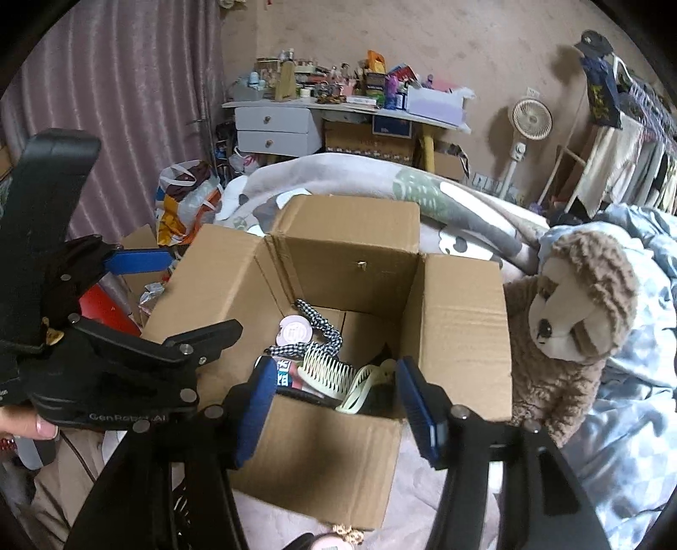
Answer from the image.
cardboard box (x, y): (461, 334)
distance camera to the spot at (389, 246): 11.6 inches
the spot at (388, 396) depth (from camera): 11.4 inches
